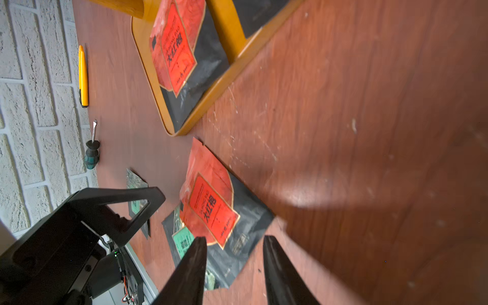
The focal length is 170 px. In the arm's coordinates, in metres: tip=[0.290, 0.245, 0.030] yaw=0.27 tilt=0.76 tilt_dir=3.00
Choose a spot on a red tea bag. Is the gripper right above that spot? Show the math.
Red tea bag: pixel (211, 209)
Going straight down, the gripper lands at: (260, 227)
Offset right in the image ≈ -0.048 m
Offset up in the image ≈ -0.005 m (measured parallel to the ground, though from here the point appears above the landing spot)
Image right, in the arm's axes = (cos(yaw), sin(yaw)) = (cos(0.27), sin(0.27)) = (0.964, 0.267)
Image up, in the arm's axes = (-sin(yaw), cos(yaw)) = (-0.267, 0.964)
Move = offset right × image right + offset up × image up = -0.048 × (0.964, 0.267) + (-0.005) × (-0.267, 0.964) = (-0.045, -0.018) m
New position = tip + move = (0.290, 0.245) + (-0.045, -0.018) = (0.245, 0.227) m
Distance to move = √((-0.045)² + (-0.018)²) = 0.048 m
Lined up (within 0.02 m)? 0.048 ≥ 0.02, so no
